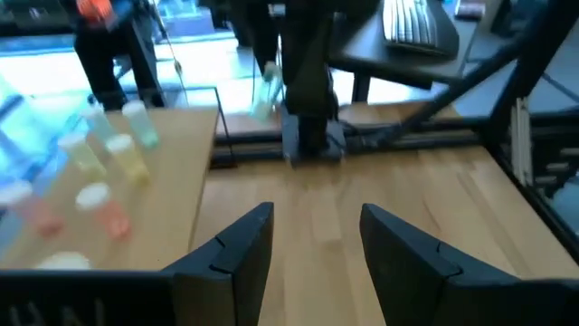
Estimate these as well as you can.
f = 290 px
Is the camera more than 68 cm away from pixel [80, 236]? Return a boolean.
false
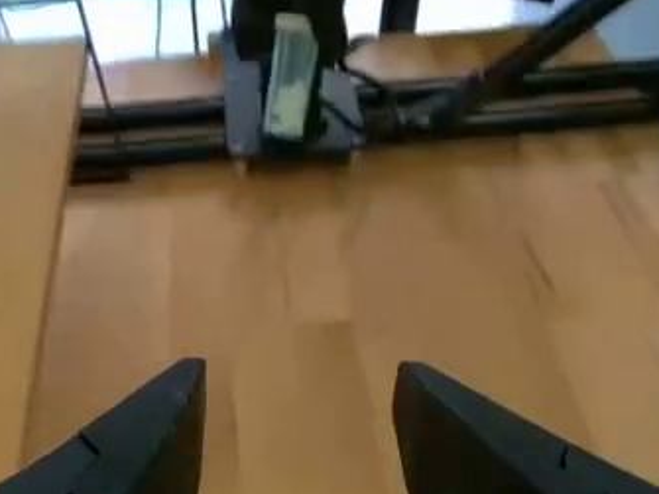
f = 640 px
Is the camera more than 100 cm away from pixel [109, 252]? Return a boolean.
false
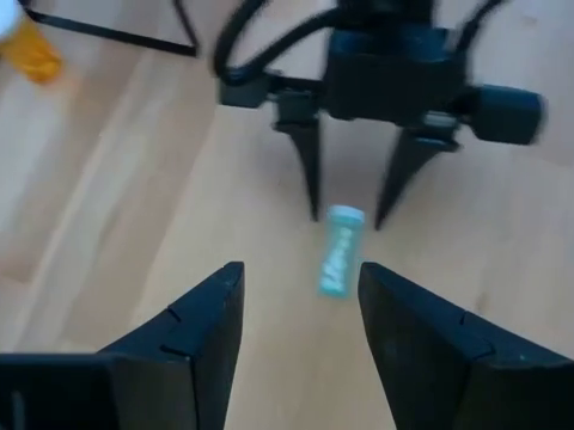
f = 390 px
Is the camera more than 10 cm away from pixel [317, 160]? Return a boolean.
true
